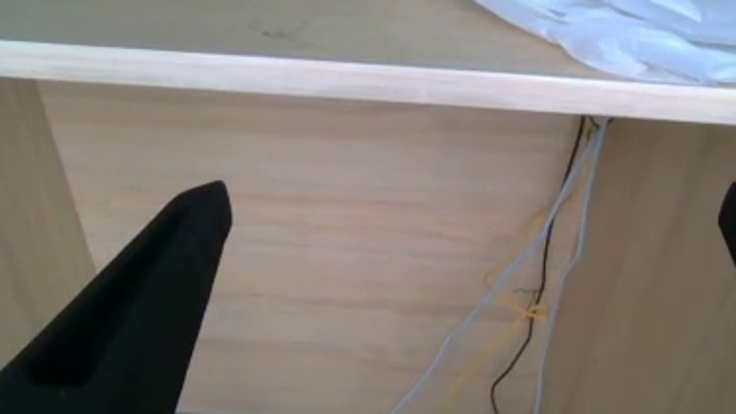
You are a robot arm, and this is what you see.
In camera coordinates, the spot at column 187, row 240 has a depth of 110 millimeters.
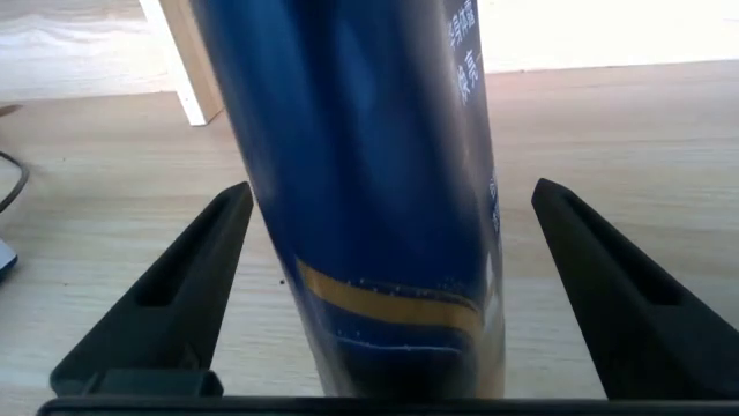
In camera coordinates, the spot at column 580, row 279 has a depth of 97 millimeters.
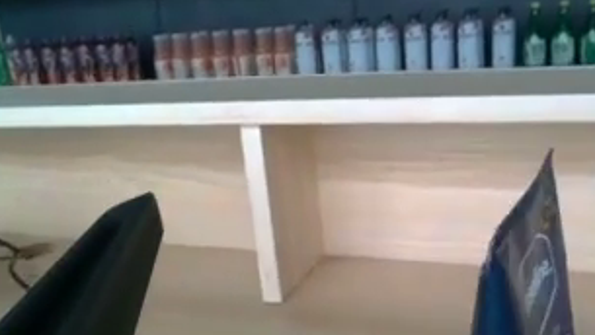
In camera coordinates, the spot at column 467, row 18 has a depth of 1915 millimeters.
